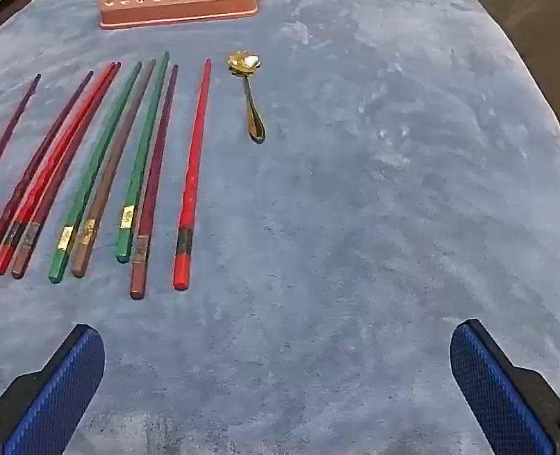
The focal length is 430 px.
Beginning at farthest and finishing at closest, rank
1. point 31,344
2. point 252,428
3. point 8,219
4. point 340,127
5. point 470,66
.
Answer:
point 470,66
point 340,127
point 8,219
point 31,344
point 252,428

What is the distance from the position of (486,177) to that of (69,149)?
31.5cm

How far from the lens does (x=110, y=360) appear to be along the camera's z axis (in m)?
0.20

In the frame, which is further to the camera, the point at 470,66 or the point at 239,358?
the point at 470,66

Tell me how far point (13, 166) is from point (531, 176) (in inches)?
16.05

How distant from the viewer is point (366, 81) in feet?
1.20

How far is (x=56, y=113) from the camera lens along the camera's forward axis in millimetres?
330

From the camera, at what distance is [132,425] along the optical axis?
0.18 m

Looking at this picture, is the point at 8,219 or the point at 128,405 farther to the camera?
the point at 8,219

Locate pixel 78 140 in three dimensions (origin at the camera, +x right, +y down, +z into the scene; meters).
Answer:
(-0.157, -0.067, 0.307)

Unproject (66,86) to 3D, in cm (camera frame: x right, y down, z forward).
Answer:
(-20.2, -13.2, 35.6)

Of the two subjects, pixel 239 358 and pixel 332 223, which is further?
pixel 332 223

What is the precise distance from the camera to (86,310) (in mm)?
220

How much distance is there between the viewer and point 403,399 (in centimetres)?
19.4

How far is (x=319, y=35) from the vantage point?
0.42 meters

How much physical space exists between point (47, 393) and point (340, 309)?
0.558 ft

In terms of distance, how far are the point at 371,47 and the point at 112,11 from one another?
29.1 cm

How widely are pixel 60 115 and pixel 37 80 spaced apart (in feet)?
0.28

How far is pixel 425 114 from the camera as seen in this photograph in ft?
1.11

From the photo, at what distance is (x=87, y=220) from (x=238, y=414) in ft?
0.50

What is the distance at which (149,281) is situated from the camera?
0.768 ft

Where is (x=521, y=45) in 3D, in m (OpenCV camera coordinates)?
(0.579, -0.428, 0.845)

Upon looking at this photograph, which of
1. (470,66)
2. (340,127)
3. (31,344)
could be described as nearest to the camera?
(31,344)
